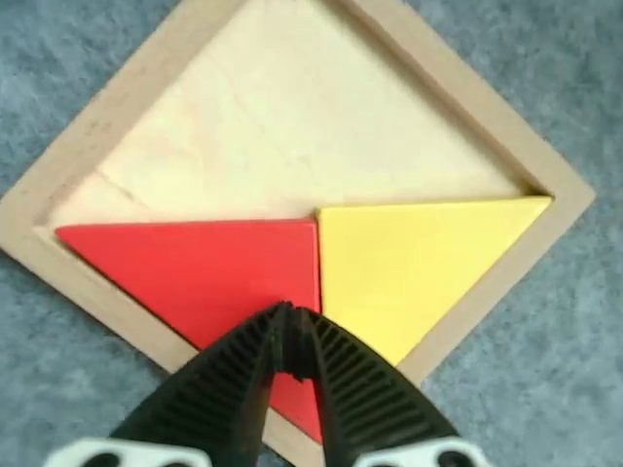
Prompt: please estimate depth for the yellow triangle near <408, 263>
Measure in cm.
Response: 12.5cm.

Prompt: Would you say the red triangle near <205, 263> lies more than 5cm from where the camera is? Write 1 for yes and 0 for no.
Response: 1

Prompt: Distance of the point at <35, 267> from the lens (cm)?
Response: 11.5cm.

